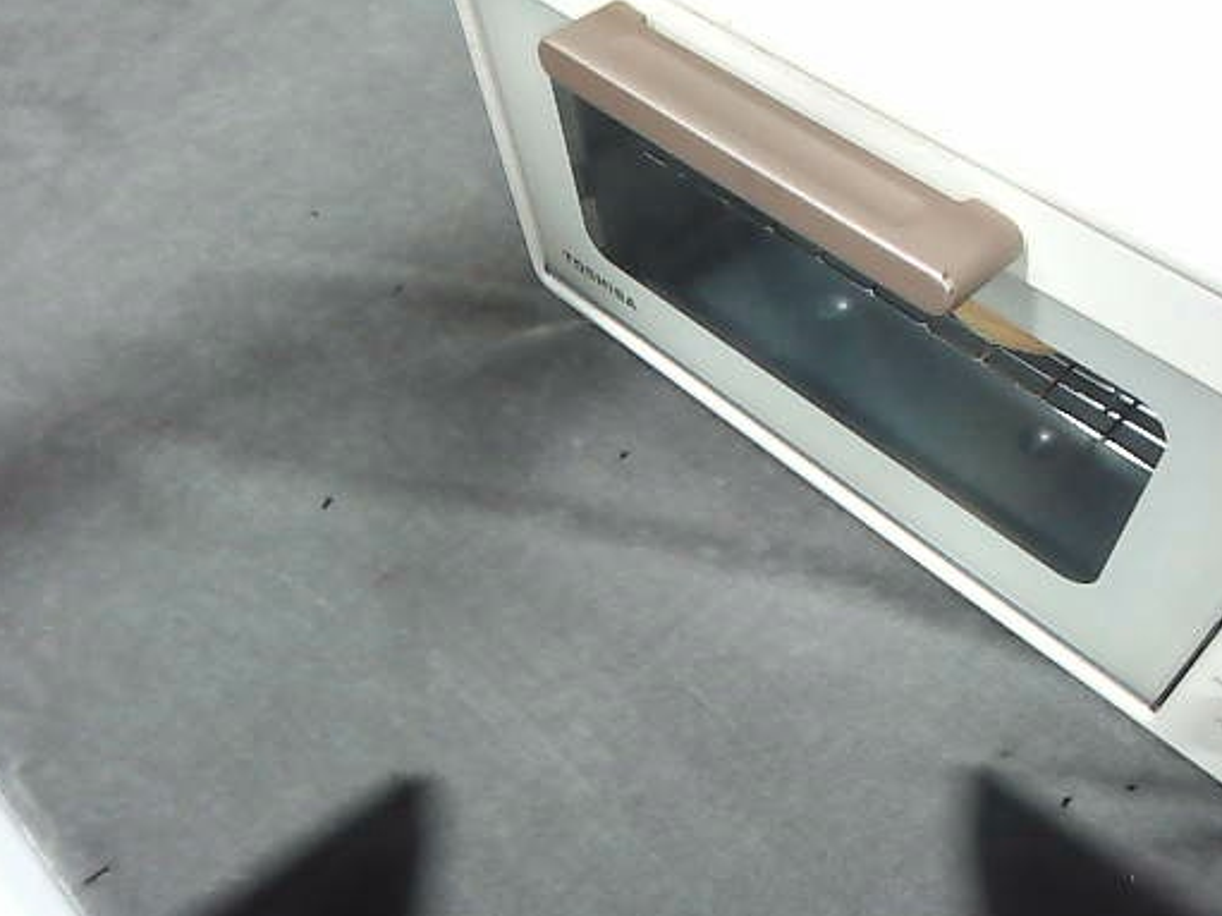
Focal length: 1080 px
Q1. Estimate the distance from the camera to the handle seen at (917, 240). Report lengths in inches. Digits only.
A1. 9.4

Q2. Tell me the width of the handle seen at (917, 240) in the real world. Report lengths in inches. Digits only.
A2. 1.0

